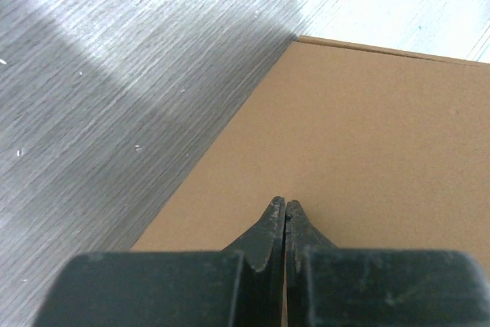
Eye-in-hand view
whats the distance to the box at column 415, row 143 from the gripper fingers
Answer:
7.4 cm
